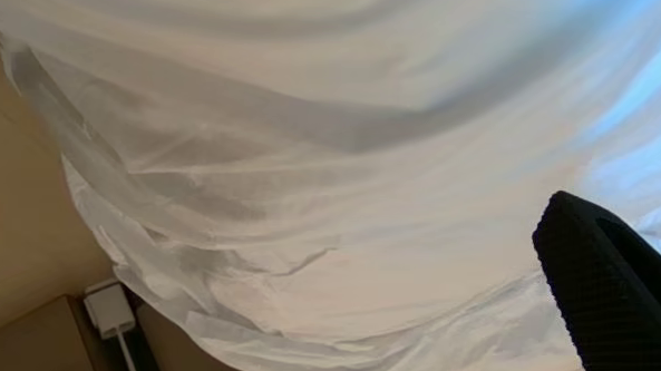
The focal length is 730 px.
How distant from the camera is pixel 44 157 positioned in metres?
1.22

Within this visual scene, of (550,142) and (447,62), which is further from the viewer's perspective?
(550,142)

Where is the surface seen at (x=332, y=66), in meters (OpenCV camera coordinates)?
(0.000, -0.041, 0.264)

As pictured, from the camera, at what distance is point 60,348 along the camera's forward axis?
1662mm

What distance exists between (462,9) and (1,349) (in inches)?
67.64

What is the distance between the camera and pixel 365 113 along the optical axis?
286mm

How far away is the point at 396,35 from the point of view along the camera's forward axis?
25.0 cm

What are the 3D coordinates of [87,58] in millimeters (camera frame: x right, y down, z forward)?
(-103, -54, 301)

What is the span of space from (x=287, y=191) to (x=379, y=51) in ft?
0.40

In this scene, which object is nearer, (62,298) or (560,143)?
(560,143)

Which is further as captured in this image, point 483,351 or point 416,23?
point 483,351

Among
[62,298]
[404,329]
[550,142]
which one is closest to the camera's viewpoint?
[550,142]

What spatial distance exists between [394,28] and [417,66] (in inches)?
0.88

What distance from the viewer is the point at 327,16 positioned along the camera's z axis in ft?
0.79

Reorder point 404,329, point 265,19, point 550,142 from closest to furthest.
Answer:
point 265,19
point 550,142
point 404,329

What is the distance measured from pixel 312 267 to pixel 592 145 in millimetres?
217

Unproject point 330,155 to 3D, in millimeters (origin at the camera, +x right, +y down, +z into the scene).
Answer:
(-1, -11, 305)

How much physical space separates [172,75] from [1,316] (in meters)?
1.61

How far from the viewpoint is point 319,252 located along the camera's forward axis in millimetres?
558

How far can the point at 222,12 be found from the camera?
24.2cm

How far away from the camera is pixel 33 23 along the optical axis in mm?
291

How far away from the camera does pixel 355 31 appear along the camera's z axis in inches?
9.77

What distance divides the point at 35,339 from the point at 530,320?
3.939 feet
